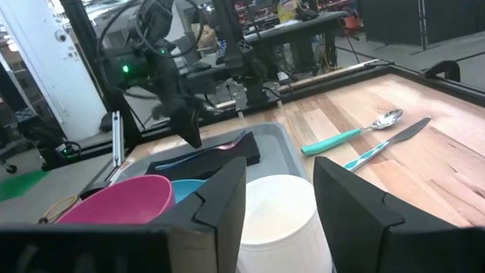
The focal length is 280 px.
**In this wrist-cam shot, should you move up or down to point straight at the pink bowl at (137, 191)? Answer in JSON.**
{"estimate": "down"}

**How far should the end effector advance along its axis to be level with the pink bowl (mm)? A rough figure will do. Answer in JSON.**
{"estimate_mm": 211}

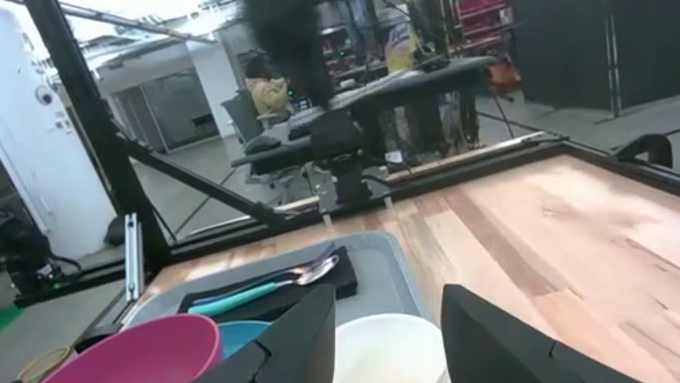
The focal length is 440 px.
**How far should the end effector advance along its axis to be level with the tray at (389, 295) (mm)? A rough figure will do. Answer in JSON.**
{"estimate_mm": 331}

